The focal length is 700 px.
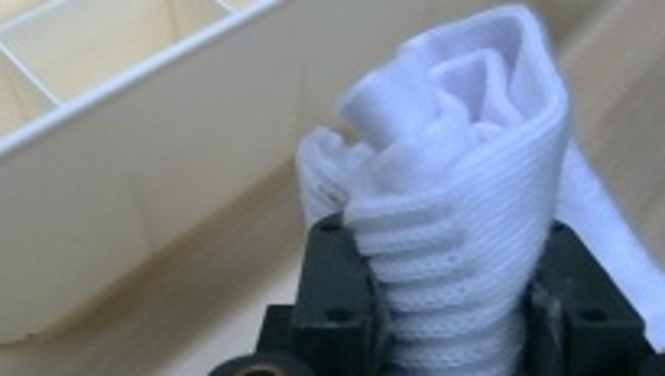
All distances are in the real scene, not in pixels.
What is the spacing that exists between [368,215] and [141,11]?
164 millimetres

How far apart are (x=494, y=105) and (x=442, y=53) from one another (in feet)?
0.037

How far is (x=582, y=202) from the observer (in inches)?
4.71

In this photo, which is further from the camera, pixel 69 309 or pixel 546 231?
pixel 69 309

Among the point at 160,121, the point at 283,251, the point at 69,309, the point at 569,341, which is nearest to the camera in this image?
the point at 569,341

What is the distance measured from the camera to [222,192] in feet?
0.686

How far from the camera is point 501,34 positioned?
0.332 feet

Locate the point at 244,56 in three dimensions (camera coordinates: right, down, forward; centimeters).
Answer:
(-2.1, -3.2, 17.3)

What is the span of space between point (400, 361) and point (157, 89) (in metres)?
0.094

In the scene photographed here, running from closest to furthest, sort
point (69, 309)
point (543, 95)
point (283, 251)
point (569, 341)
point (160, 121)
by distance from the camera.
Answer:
point (569, 341)
point (543, 95)
point (160, 121)
point (69, 309)
point (283, 251)

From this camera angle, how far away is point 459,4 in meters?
0.245

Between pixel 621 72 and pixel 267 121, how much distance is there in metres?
0.158

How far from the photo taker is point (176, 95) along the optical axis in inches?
6.44

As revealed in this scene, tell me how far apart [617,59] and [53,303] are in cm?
22.9

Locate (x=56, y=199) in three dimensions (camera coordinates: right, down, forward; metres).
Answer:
(-0.060, 0.003, 0.157)

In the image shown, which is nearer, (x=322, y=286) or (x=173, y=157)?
(x=322, y=286)

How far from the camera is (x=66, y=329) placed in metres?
0.197

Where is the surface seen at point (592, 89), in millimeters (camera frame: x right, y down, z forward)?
(102, -39, 272)

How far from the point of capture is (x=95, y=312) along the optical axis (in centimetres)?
20.1

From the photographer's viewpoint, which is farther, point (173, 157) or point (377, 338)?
point (173, 157)

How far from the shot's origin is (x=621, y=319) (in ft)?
0.240

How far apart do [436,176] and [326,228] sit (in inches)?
0.79

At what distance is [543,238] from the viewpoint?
9.2 centimetres
